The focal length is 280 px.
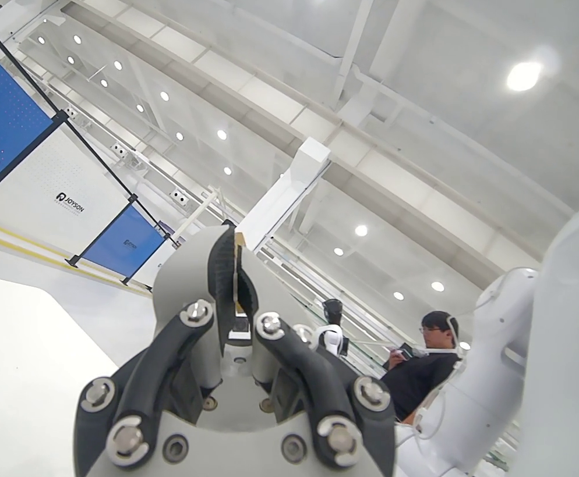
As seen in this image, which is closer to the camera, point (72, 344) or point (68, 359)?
point (68, 359)

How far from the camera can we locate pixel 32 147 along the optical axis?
186.2 cm

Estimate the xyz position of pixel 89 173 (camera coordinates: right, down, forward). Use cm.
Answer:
(-195.6, -65.9, 247.9)

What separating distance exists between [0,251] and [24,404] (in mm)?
2396

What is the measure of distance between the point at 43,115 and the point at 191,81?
4668mm

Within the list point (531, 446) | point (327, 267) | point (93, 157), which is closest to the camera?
point (531, 446)

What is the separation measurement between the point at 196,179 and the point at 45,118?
201.63 inches

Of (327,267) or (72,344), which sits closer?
(72,344)

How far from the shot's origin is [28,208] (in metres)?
2.10

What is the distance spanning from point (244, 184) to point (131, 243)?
377.7 centimetres

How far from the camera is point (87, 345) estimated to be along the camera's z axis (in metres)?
0.53

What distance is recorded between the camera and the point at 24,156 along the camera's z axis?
183.7 centimetres

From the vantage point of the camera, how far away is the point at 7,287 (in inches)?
18.11

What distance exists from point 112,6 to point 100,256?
229.57 inches

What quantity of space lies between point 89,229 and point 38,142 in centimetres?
126.1

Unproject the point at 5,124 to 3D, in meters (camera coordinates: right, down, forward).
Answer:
(-1.955, -0.816, 1.605)

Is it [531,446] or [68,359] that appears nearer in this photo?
[531,446]

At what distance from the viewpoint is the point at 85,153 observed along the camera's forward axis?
7.625ft

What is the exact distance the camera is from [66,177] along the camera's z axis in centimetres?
227.9

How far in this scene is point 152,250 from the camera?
171.93 inches

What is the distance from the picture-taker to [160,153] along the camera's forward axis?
6.82m

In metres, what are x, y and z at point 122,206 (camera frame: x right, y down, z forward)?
(-2.031, -0.407, 3.156)

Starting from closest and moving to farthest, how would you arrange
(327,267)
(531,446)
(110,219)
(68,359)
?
1. (531,446)
2. (68,359)
3. (110,219)
4. (327,267)
